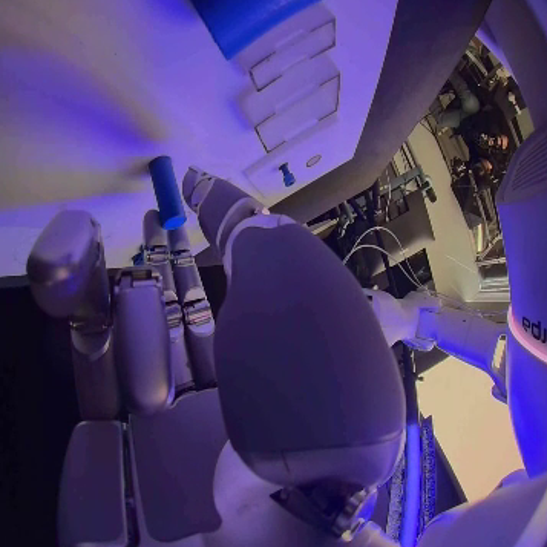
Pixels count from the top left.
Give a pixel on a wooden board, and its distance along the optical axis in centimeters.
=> can't see any wooden board
Compared with the surface at x=314, y=147, is the surface at x=252, y=49 farther from the camera? Write 1 for yes and 0 for no.
=> 0
